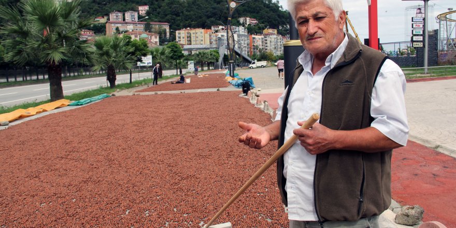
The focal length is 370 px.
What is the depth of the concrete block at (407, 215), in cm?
330.1
